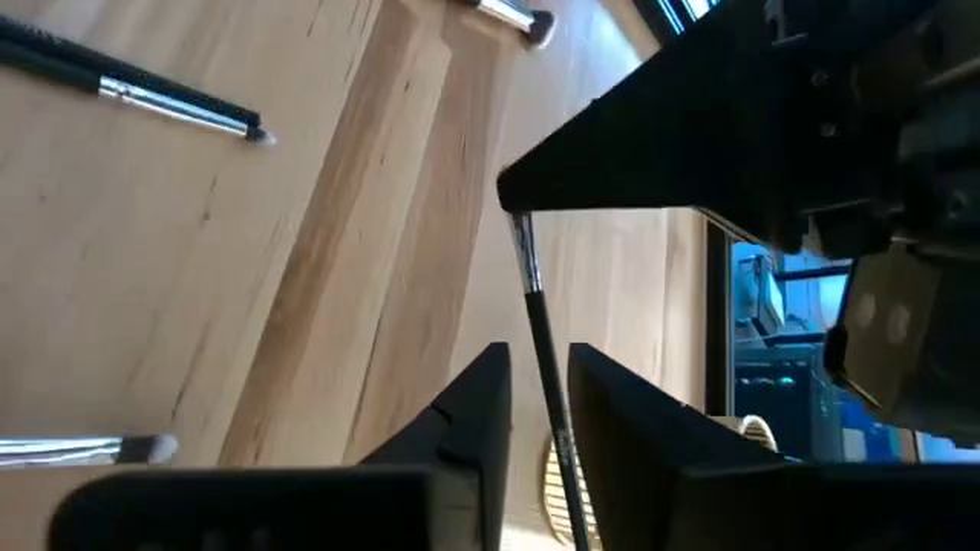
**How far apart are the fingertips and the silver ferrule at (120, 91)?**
It's 14.8 cm.

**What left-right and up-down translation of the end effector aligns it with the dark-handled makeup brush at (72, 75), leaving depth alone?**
Translate 13.0 cm to the left and 6.0 cm up.

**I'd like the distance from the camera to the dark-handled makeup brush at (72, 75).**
Roughly 13.8 cm.

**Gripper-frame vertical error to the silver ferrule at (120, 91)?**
In the tool frame, the vertical correction needed to align with the silver ferrule at (120, 91) is 5.6 cm up.

